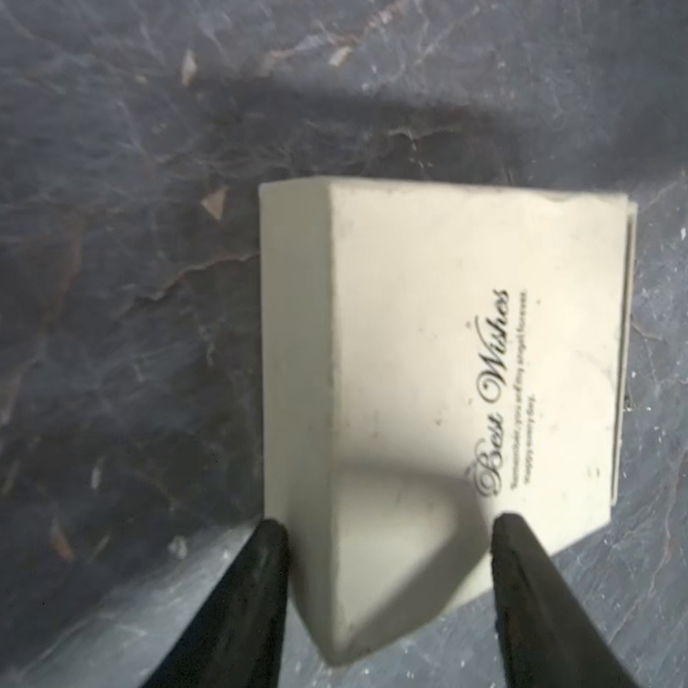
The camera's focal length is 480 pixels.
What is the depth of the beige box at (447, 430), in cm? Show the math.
Real span ~ 7.5 cm
Endpoints: (447, 185), (447, 609)
Span in the image = 609 - 185 = 424 px
Distance from the camera = focal length * real span / span in the image = 480 * 7.5 / 424 = 8.5 cm
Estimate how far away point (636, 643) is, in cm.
21.2
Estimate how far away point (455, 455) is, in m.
0.09
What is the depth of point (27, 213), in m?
0.08
